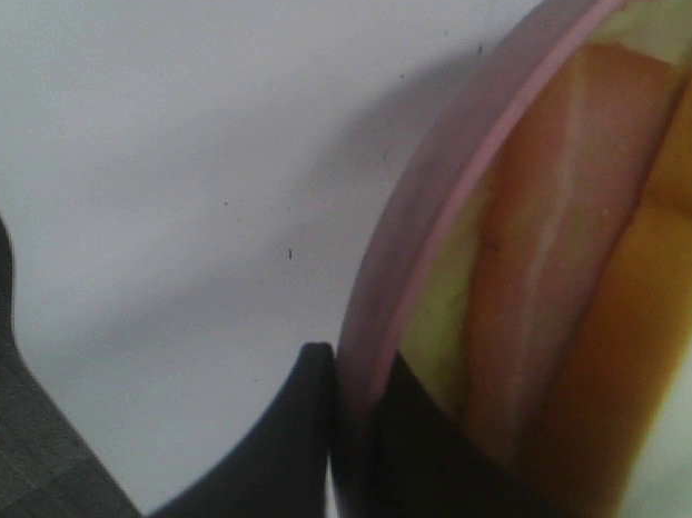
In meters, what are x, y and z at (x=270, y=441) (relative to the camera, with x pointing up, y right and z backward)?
(-0.026, -0.011, -0.079)

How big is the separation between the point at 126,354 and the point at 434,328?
0.16 meters

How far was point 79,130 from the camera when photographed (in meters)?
0.20

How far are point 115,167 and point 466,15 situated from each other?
6.34 inches

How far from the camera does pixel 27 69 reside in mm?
188

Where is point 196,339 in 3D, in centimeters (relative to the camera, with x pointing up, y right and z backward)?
(-3.5, -6.5, -24.2)

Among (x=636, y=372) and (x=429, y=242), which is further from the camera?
(x=636, y=372)

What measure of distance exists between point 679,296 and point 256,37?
167 mm

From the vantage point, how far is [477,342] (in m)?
0.13

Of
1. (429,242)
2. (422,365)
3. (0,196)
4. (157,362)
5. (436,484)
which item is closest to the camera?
(436,484)

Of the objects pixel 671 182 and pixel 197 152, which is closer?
pixel 671 182

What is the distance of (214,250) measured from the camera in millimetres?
233

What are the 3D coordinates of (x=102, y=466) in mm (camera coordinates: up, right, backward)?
(-90, -105, -247)

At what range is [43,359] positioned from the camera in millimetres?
222

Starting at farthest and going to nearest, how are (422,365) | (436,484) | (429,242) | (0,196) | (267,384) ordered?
(267,384) > (0,196) > (422,365) > (429,242) > (436,484)

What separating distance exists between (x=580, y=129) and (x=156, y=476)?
230mm

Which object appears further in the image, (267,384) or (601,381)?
(267,384)

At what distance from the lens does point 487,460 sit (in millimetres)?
76

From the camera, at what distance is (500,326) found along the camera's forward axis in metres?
0.13

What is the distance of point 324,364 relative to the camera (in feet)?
0.34

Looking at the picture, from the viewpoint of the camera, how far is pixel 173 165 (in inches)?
8.48

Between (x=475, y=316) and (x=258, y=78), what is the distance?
139mm

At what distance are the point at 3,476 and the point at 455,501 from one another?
1.05 m
